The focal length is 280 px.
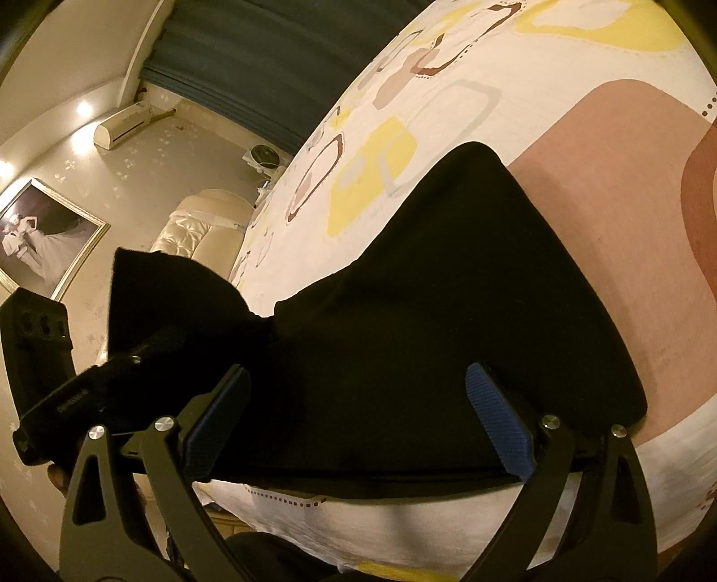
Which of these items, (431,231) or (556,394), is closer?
(556,394)

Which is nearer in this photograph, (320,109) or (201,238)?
(201,238)

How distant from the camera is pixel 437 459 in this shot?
113 mm

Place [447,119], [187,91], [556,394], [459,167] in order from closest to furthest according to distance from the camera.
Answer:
1. [556,394]
2. [459,167]
3. [447,119]
4. [187,91]

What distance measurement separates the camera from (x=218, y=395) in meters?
0.087

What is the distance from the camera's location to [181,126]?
2.446m

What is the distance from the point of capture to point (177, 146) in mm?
2232

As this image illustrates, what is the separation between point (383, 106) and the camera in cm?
47.3

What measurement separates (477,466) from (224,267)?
1.654 m

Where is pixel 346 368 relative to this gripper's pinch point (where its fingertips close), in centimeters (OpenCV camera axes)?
(-0.9, 1.7, 5.3)

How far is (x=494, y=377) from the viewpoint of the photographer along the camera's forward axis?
0.300 feet

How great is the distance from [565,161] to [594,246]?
2.51 inches

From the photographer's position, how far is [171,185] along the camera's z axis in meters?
1.957

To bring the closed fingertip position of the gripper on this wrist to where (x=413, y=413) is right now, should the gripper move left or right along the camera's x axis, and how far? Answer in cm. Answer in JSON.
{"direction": "right", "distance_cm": 2.9}

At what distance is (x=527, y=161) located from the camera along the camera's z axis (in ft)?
0.479

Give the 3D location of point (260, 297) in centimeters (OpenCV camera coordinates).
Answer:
(-22.5, 2.1, 60.7)

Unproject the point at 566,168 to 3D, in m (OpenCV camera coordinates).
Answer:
(0.124, -0.071, 0.118)

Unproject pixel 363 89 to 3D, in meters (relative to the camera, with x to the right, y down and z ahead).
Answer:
(0.016, -0.705, 0.794)

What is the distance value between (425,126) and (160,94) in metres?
3.918

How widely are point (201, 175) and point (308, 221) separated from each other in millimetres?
2444

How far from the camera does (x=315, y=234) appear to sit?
0.450m

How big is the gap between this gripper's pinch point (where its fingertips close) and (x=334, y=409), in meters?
0.065

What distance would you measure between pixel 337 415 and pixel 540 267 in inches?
5.86

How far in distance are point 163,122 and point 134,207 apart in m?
1.654

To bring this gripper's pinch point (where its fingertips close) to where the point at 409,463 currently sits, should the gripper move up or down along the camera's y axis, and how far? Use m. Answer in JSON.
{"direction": "down", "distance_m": 0.054}

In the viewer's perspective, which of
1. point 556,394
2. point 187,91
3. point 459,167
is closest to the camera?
point 556,394
